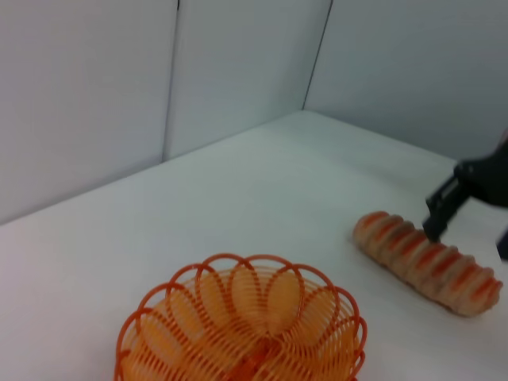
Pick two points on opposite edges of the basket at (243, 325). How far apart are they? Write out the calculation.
Real size: about 15.2 cm
Edge pixels: (128, 317), (362, 317)
Size in pixels = 362 - 128 = 234 px
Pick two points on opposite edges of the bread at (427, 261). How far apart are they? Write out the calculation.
Real size: about 4.7 cm
Edge pixels: (412, 288), (438, 242)
Size in pixels = sqrt((438 - 412)^2 + (288 - 242)^2) = 53 px
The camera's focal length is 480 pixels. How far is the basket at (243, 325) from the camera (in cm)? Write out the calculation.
Depth = focal length * real size / size in pixels = 480 * 15.2 / 234 = 31.2 cm
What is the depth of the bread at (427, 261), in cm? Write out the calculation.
Depth = focal length * real size / size in pixels = 480 * 4.7 / 53 = 42.6 cm
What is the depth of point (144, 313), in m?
0.291
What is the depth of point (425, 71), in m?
0.788
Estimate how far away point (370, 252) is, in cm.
46.6
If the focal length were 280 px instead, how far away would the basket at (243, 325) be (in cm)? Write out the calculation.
Depth = focal length * real size / size in pixels = 280 * 15.2 / 234 = 18.2 cm
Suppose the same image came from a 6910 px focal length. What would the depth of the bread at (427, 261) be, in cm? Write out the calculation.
Depth = focal length * real size / size in pixels = 6910 * 4.7 / 53 = 612.8 cm
